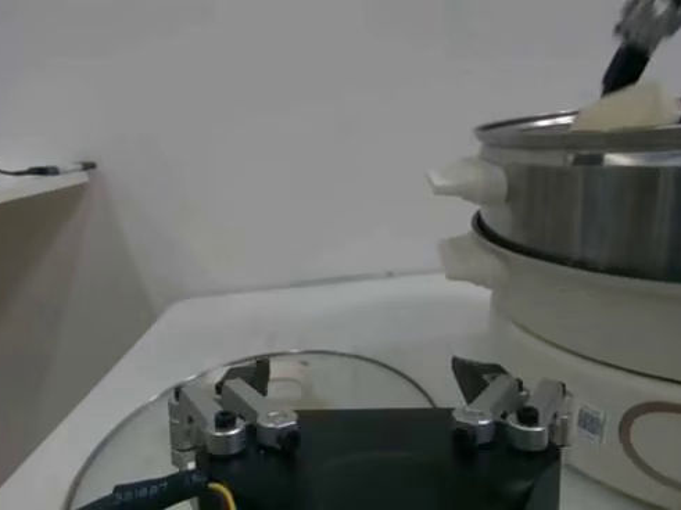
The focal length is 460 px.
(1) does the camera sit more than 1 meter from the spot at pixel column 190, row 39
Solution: No.
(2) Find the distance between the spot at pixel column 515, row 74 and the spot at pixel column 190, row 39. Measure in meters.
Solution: Approximately 0.433 meters.
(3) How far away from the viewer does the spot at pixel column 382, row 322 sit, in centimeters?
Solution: Approximately 55.0 centimeters.
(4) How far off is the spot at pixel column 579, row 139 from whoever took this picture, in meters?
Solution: Approximately 0.228 meters.
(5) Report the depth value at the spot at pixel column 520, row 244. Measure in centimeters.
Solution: Approximately 28.5 centimeters.
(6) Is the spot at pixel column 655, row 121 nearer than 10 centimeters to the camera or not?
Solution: No.
